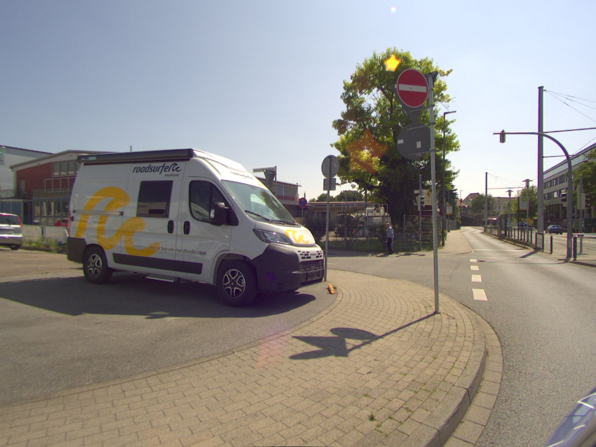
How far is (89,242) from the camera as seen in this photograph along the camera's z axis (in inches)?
293

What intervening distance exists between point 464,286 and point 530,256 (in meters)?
11.5

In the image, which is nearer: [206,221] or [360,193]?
[206,221]

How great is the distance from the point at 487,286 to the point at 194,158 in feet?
24.8

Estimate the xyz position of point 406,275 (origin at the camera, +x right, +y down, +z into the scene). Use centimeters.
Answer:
(331, 152, 1137)

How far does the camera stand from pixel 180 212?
21.1 feet

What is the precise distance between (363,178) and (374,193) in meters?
1.46

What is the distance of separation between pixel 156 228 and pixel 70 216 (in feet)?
8.28

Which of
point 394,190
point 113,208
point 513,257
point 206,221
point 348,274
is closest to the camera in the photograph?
point 206,221

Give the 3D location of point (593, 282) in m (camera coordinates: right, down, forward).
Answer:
(8.03, 1.53, 10.17)

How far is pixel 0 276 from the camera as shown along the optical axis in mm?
7854

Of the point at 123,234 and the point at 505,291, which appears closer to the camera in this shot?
the point at 123,234

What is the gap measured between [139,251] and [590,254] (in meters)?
20.2

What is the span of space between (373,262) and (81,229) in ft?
35.3

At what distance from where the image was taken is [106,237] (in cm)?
726

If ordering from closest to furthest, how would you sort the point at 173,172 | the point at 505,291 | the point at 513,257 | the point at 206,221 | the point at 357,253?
the point at 206,221 < the point at 173,172 < the point at 505,291 < the point at 513,257 < the point at 357,253

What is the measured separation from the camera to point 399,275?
11519 millimetres

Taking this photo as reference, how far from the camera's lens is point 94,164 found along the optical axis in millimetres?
7637

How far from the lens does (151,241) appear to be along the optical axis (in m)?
6.73

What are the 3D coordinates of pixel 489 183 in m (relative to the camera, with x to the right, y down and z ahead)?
(32.93, -6.54, 64.03)

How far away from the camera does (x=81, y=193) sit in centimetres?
771

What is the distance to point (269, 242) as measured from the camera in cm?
585

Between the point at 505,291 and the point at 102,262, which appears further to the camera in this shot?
the point at 505,291
